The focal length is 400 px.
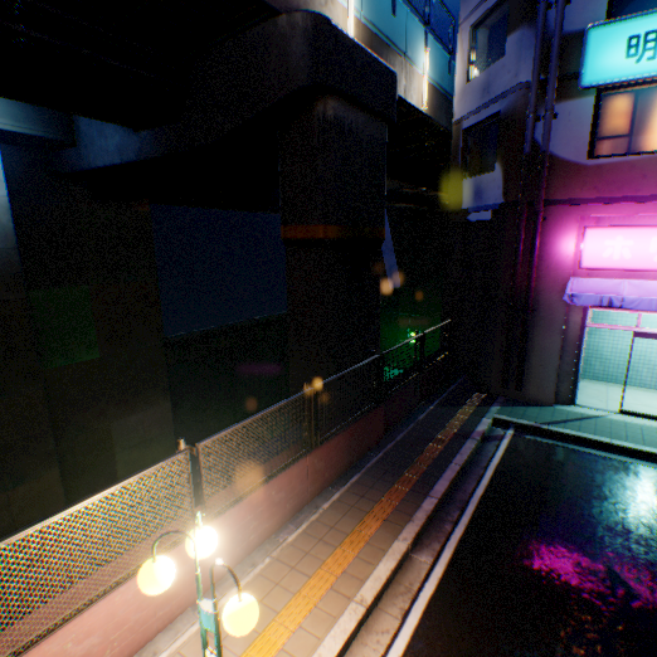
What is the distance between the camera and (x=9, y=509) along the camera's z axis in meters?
13.3

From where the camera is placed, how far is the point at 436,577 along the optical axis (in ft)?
19.4

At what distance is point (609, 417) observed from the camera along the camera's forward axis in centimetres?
1074

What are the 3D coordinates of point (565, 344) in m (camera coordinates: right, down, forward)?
(6.88, 0.48, 11.31)

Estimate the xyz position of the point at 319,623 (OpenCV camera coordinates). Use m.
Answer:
(-0.11, 3.77, 5.01)

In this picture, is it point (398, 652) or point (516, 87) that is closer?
point (398, 652)

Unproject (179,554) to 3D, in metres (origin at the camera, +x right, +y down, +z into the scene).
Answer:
(-1.86, 2.85, 5.06)

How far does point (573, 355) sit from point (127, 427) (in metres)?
18.2

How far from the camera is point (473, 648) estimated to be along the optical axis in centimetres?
481

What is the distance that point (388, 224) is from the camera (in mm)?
43164

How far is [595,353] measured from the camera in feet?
44.3

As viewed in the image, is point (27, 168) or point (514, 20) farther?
point (27, 168)

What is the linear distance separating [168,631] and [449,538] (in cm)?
443

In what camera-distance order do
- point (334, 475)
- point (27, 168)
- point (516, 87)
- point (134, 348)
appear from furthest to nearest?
point (134, 348) → point (27, 168) → point (516, 87) → point (334, 475)

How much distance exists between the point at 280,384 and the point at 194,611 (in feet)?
71.7

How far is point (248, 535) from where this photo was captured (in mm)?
6080

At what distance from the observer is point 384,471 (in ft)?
27.5

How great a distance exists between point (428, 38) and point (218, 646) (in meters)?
17.7

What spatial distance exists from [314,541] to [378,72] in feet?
35.8

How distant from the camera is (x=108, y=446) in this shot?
18.0m

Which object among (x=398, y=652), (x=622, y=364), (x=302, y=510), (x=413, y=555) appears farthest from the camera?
(x=622, y=364)

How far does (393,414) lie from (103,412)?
44.6ft

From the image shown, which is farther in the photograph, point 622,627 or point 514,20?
point 514,20
